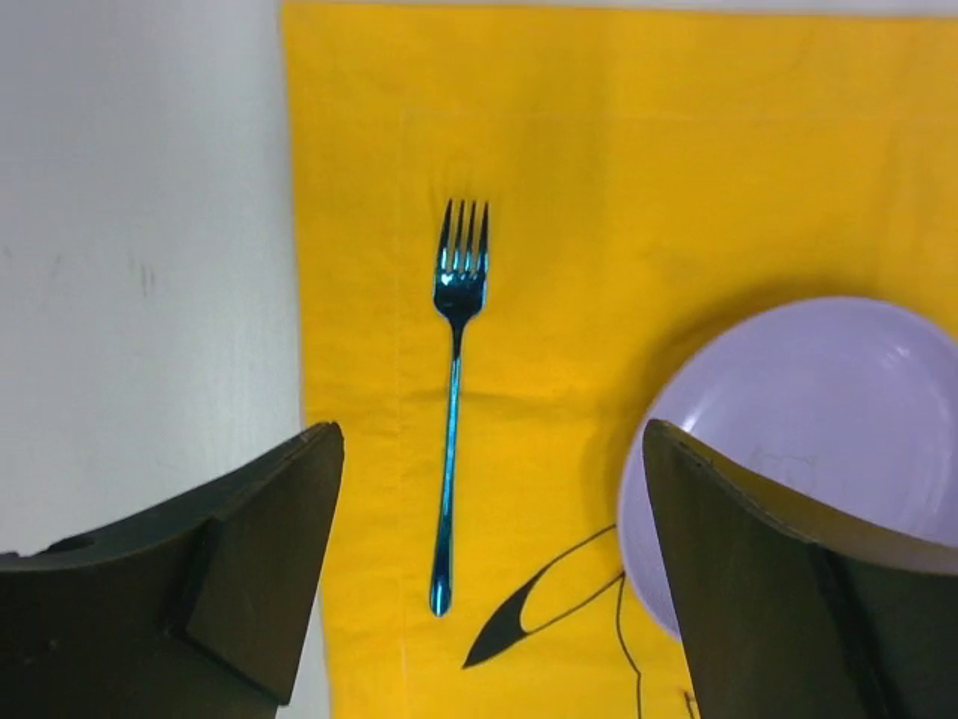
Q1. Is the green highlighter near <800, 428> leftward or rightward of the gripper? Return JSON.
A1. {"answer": null}

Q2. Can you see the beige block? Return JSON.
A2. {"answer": false}

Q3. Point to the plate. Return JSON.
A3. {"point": [816, 435]}

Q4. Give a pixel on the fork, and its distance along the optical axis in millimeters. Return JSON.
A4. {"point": [455, 405], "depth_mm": 276}

